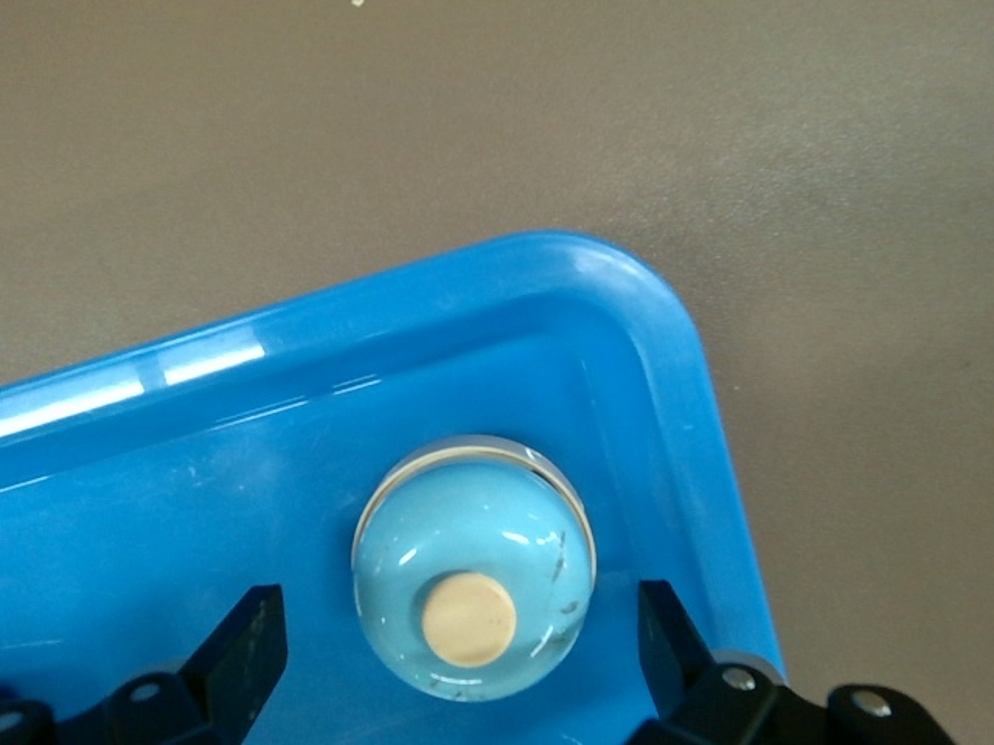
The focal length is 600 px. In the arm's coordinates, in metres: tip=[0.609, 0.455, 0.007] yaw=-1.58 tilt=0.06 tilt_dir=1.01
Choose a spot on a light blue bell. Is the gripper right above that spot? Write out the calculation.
Light blue bell: at (474, 567)
Going straight down, the gripper lands at: (461, 593)
Gap right in the picture ≈ 0.007 m
Gap up in the picture ≈ 0.021 m
Picture right, in the arm's axes = (cos(yaw), sin(yaw)) = (cos(-1.58), sin(-1.58)) = (-0.009, -1.000)
Picture up, in the arm's axes = (-sin(yaw), cos(yaw)) = (1.000, -0.009)
Move = gap right × picture right + gap up × picture up = 0.007 × (-0.009, -1.000) + 0.021 × (1.000, -0.009) = (0.021, -0.007) m
New position = tip + move = (0.609, 0.455) + (0.021, -0.007) = (0.630, 0.448) m
Length of the move = √(0.021² + (-0.007)²) = 0.022 m
Lined up (within 0.02 m)? 0.022 ≥ 0.02, so no
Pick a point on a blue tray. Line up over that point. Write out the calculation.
Blue tray: at (682, 357)
Going straight down, the gripper lands at: (461, 593)
Gap right in the picture ≈ 0.052 m
Gap up in the picture ≈ 0.065 m
Picture right, in the arm's axes = (cos(yaw), sin(yaw)) = (cos(-1.58), sin(-1.58)) = (-0.009, -1.000)
Picture up, in the arm's axes = (-sin(yaw), cos(yaw)) = (1.000, -0.009)
Move = gap right × picture right + gap up × picture up = 0.052 × (-0.009, -1.000) + 0.065 × (1.000, -0.009) = (0.065, -0.053) m
New position = tip + move = (0.609, 0.455) + (0.065, -0.053) = (0.674, 0.402) m
Length of the move = √(0.065² + (-0.053)²) = 0.084 m
Already lined up (within 0.02 m)? 0.084 ≥ 0.02, so no
